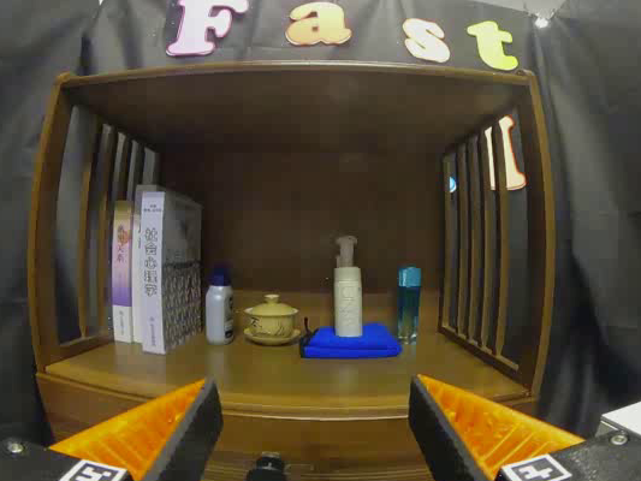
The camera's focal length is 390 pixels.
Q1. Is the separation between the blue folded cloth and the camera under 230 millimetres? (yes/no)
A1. No

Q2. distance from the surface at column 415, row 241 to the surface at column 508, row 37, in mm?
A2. 1326

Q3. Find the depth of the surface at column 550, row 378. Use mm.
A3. 1127

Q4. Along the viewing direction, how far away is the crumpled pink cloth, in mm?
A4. Crumpled pink cloth not visible

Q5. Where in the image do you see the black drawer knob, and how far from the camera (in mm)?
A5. column 266, row 471, 303 millimetres

